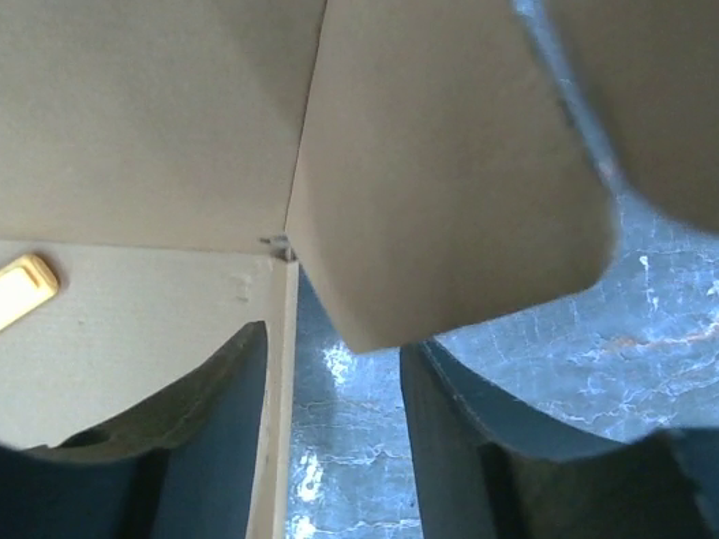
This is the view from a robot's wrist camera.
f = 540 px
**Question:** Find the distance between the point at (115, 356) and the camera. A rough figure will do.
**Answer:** 268 mm

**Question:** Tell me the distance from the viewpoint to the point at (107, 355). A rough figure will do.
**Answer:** 268 mm

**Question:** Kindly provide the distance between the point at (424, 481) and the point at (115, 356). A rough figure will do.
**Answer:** 208 mm

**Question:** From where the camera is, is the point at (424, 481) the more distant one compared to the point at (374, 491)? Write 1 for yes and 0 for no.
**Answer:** 0

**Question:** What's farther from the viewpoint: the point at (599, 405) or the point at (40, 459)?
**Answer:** the point at (599, 405)

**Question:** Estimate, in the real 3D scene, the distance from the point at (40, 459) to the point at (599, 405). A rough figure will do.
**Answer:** 321 mm

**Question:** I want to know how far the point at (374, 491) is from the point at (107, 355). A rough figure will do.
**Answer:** 160 mm

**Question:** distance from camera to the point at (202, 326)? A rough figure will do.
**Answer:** 274 mm

